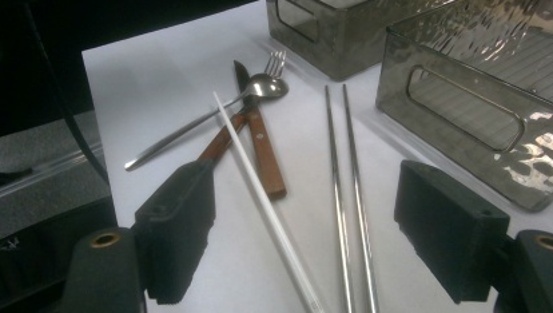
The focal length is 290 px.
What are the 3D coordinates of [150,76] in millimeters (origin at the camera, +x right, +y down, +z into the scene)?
(-155, -97, 356)

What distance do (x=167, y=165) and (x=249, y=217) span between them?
0.308ft

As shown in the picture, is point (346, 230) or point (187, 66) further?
point (187, 66)

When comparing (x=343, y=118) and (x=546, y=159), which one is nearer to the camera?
(x=546, y=159)

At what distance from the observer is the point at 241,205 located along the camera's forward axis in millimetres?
218

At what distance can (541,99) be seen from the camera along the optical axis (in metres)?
0.15

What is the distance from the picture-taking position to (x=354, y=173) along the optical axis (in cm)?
22.7

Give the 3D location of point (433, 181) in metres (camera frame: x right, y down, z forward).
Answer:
(0.046, 0.007, 0.084)

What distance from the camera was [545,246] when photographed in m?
0.06

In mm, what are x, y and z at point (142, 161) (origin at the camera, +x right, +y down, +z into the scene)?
(-120, 4, 260)

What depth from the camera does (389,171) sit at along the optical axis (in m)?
0.23

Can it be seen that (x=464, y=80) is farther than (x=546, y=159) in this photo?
Yes

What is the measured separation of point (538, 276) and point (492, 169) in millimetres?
176

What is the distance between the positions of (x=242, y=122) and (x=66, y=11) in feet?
3.72

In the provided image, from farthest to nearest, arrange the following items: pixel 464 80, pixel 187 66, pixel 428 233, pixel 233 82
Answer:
pixel 187 66 > pixel 233 82 > pixel 464 80 > pixel 428 233

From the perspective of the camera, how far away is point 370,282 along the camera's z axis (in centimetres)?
17.1

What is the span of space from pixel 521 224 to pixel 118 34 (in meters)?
1.30

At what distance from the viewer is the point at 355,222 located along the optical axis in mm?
200

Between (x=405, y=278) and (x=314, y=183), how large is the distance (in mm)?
89

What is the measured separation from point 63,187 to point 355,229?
4.225ft

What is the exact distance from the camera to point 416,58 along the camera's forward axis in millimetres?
210

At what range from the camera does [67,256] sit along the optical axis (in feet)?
0.89

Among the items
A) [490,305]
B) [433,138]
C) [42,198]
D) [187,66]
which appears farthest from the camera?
[42,198]
